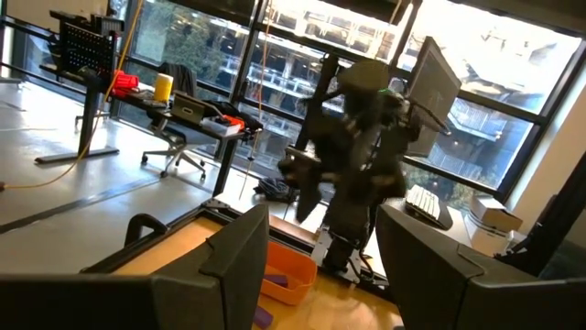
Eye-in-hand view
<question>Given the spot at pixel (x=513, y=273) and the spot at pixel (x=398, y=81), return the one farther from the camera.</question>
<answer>the spot at pixel (x=398, y=81)</answer>
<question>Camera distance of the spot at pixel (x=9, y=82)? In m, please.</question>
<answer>3.78 m</answer>
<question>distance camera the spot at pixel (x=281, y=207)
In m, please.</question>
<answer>3.14 m</answer>
